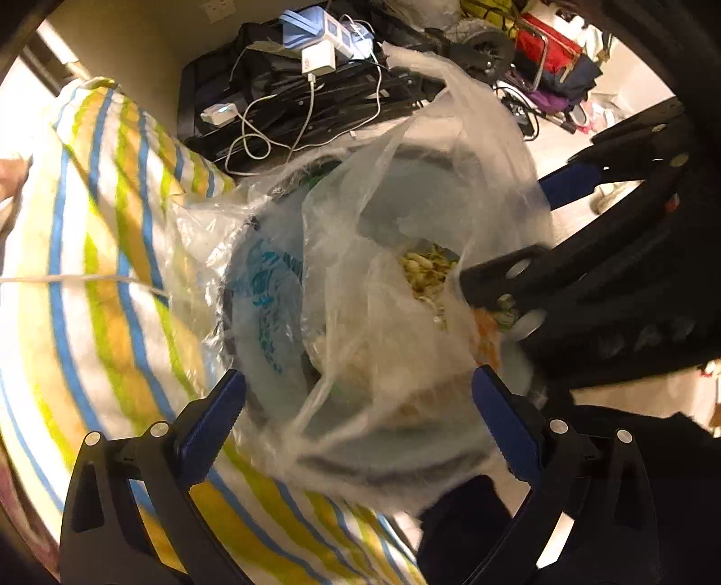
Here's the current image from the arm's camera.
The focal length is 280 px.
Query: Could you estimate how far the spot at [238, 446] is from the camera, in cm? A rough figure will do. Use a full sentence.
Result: The camera is separated from the spot at [238, 446] by 16cm.
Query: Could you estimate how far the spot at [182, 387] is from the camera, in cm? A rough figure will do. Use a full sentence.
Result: The camera is separated from the spot at [182, 387] by 15cm.
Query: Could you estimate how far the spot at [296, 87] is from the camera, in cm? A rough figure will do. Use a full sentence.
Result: The camera is separated from the spot at [296, 87] by 39cm.
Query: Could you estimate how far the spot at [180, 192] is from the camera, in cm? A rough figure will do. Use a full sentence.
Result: The camera is separated from the spot at [180, 192] by 22cm.
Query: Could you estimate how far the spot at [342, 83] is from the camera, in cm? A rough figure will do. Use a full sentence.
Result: The camera is separated from the spot at [342, 83] by 41cm.
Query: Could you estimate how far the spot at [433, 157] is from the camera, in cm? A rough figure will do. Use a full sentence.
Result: The camera is separated from the spot at [433, 157] by 19cm.
